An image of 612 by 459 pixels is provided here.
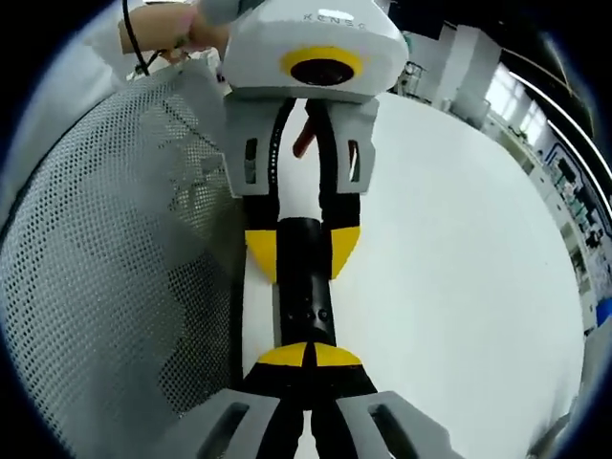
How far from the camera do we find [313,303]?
6.13 inches

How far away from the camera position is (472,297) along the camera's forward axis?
0.582ft

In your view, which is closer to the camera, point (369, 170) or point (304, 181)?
point (369, 170)

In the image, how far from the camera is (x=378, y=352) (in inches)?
5.87

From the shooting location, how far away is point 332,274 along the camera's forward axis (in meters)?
0.169

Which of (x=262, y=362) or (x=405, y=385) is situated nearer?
(x=262, y=362)

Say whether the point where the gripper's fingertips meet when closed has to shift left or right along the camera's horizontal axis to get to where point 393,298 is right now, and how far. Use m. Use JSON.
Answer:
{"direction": "right", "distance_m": 0.070}

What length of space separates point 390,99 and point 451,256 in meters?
0.531

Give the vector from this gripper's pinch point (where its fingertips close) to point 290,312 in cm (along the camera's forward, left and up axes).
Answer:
(2.6, 2.5, 0.1)

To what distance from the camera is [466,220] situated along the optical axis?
238 millimetres

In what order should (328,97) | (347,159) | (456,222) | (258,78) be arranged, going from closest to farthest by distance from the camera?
(258,78) < (328,97) < (347,159) < (456,222)

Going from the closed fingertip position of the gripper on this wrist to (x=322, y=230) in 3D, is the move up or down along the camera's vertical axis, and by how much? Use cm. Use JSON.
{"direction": "up", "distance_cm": 6.5}

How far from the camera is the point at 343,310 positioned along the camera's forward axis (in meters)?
0.167

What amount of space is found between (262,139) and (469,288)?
0.266 metres

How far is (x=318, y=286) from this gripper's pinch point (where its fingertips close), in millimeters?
41

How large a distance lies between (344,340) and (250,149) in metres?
0.161

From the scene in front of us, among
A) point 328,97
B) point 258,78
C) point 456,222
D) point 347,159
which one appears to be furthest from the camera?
point 456,222

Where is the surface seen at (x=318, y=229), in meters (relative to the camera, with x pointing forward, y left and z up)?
(0.189, -0.011, 0.012)

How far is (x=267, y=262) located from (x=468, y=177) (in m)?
0.419

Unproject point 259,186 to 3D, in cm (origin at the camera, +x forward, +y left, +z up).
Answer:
(12.4, 3.1, 3.6)

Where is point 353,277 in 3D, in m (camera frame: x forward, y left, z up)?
(0.182, -0.043, -0.032)

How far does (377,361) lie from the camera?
0.475ft

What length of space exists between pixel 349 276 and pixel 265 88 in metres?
0.163

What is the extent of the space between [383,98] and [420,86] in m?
2.119

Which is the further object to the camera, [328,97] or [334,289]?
[334,289]

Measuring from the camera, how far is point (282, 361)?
0.084m

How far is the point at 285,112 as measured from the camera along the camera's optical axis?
108 millimetres
